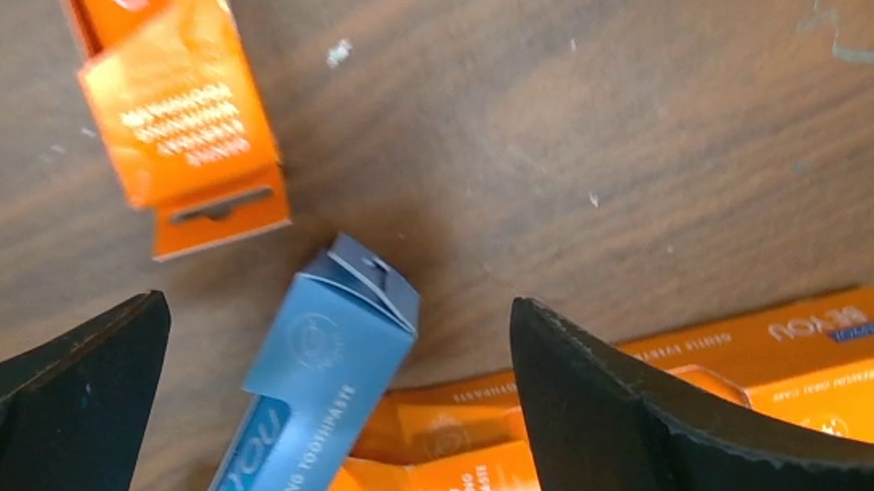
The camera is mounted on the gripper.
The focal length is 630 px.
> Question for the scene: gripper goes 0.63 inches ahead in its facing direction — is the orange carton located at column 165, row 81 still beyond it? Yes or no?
yes
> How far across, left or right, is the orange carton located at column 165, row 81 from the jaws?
1.5 inches left
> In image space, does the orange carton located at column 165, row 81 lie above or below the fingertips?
above
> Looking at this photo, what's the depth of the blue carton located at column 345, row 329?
5.9 inches
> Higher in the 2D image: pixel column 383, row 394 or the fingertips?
the fingertips
